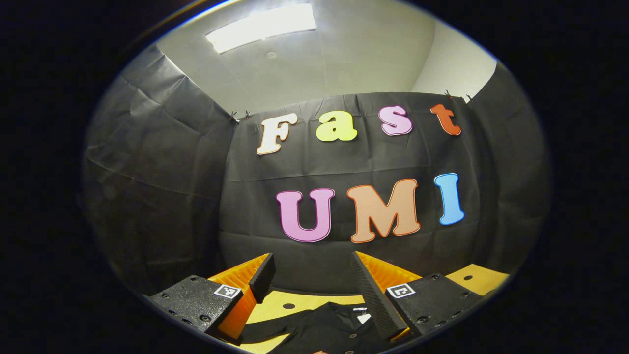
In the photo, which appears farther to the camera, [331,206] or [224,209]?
[224,209]

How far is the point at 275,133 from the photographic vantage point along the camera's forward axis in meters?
0.91

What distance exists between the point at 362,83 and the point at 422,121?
58.26 inches

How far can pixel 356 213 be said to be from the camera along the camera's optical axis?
64.3 cm

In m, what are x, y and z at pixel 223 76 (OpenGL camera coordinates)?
(-1.253, 1.593, -1.408)

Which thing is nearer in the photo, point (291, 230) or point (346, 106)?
point (291, 230)

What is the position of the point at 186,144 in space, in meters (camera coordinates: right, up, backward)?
(-0.640, 0.194, -0.569)

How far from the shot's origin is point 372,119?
752mm

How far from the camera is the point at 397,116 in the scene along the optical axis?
0.71m

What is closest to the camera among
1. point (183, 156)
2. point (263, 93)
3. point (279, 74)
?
point (183, 156)

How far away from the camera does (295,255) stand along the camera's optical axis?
650 millimetres

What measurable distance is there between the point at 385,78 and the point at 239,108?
231.2 centimetres

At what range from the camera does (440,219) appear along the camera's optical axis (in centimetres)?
53.7

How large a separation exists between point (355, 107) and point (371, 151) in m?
0.34

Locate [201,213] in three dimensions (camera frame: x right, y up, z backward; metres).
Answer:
(-0.607, -0.212, -0.655)

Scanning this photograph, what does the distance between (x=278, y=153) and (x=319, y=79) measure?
1.57 m

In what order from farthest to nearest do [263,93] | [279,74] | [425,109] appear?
[263,93] > [279,74] > [425,109]

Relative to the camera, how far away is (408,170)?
62.9 centimetres

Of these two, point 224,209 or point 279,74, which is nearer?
point 224,209

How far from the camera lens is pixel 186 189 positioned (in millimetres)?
570

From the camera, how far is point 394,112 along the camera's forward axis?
725 mm

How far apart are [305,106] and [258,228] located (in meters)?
0.88

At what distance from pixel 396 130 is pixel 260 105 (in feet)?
7.31
